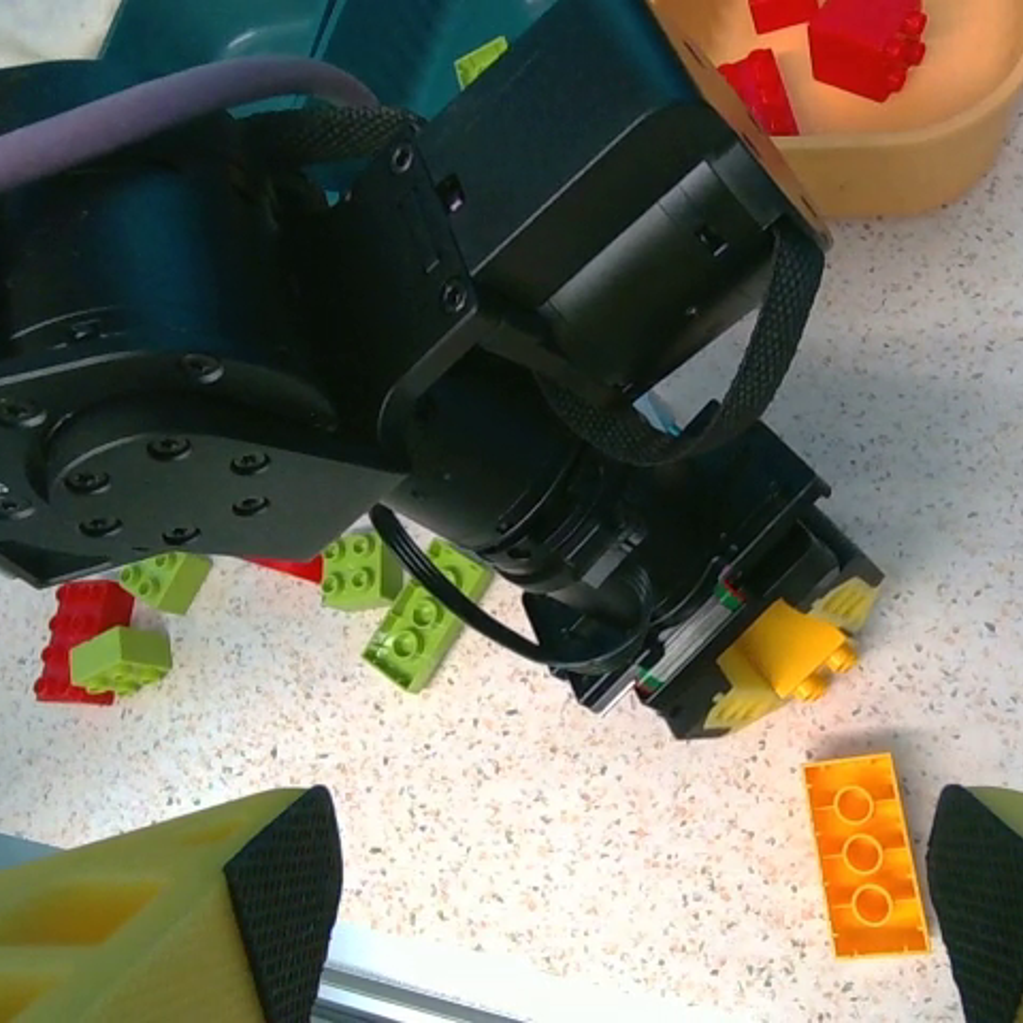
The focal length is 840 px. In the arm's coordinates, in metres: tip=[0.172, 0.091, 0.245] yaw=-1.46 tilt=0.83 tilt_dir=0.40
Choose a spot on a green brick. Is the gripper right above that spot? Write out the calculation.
Green brick: pixel (128, 659)
Spot straight below the gripper: (826, 809)
Offset right in the picture ≈ -0.325 m
Offset up in the picture ≈ 0.071 m
Picture right, in the arm's axes = (cos(yaw), sin(yaw)) = (cos(-1.46), sin(-1.46)) = (0.111, -0.994)
Picture up, in the arm's axes = (-sin(yaw), cos(yaw)) = (0.994, 0.111)
Move = offset right × picture right + offset up × picture up = -0.325 × (0.111, -0.994) + 0.071 × (0.994, 0.111) = (0.034, 0.331) m
Target = tip + move = (0.172, 0.091) + (0.034, 0.331) = (0.206, 0.422) m
Distance to move = √(0.034² + 0.331²) = 0.333 m
Lined up (within 0.02 m)? 0.333 ≥ 0.02, so no
